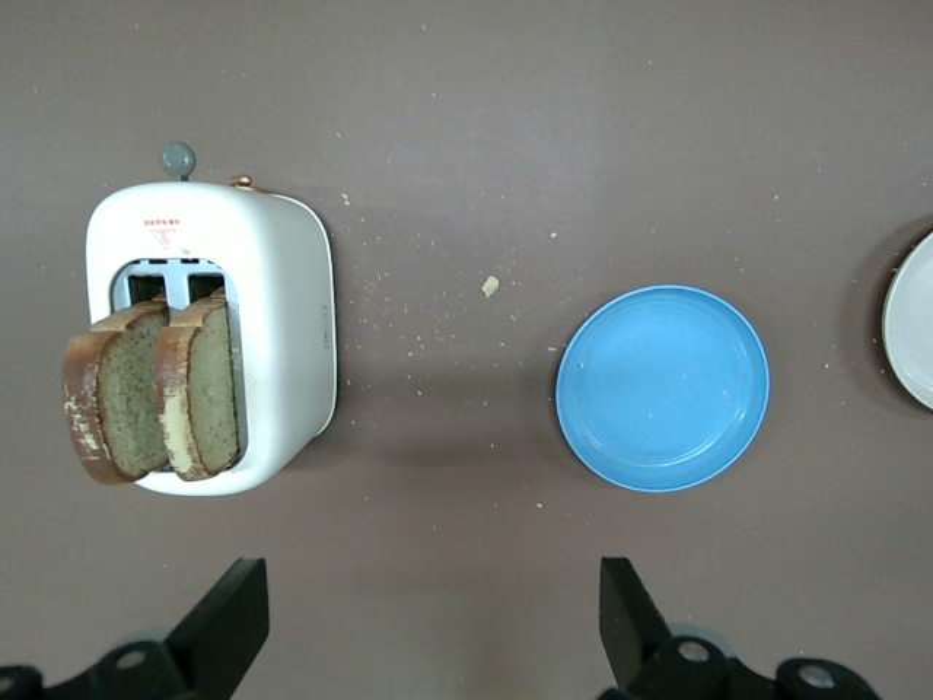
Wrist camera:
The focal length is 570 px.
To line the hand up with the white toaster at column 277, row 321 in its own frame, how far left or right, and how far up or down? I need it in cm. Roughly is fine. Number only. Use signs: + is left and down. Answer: [+13, -7]
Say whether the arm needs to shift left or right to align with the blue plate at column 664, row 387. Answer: right
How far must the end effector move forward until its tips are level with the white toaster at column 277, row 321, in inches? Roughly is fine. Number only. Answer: 9
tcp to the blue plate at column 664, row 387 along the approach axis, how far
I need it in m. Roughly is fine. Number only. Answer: 0.38
